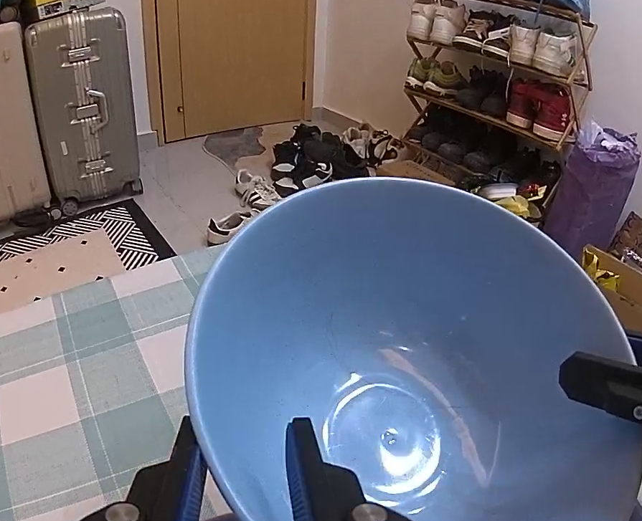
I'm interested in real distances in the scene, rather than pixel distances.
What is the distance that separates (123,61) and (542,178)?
1852 millimetres

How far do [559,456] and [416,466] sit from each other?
7.5 cm

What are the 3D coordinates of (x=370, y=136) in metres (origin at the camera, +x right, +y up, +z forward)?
(0.320, 0.767, 2.647)

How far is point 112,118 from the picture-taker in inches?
67.62

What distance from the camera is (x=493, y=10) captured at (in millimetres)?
1712

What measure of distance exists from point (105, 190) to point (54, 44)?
742 millimetres

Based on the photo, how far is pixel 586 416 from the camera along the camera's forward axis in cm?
18.0

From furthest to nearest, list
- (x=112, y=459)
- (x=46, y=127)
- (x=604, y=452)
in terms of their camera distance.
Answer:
(x=46, y=127)
(x=112, y=459)
(x=604, y=452)

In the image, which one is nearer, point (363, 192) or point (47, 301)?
point (363, 192)

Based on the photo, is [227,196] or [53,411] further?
[227,196]

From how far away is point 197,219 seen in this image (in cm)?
193.8

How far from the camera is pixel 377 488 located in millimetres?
190

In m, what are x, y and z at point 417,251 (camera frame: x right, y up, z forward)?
(0.053, 0.006, 0.236)

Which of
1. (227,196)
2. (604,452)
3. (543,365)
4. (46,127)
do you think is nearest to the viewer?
(604,452)

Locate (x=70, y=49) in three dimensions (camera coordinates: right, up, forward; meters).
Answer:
(-0.967, 0.908, 1.444)

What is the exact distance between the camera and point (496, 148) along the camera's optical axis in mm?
1905

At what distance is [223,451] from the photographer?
11.4cm

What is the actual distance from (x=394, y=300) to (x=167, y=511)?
182mm

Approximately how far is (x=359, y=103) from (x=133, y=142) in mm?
1461

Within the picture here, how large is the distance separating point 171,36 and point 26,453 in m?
2.451

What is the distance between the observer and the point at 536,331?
0.219 m

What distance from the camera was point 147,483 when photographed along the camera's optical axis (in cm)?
8.3
